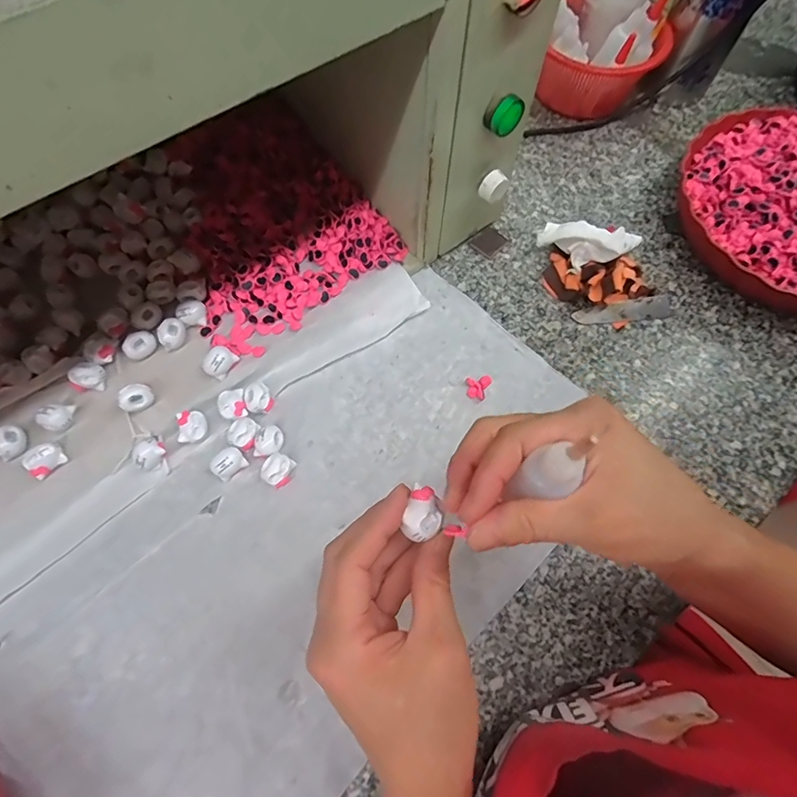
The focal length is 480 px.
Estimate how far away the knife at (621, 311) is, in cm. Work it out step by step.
Edge pixels: (571, 318), (671, 305)
Real span across the line of sight: about 9.5 cm
Span in pixels = sqrt((671 - 571)^2 + (318 - 305)^2) = 101 px
Depth = focal length * real span / span in pixels = 480 * 9.5 / 101 = 45.1 cm
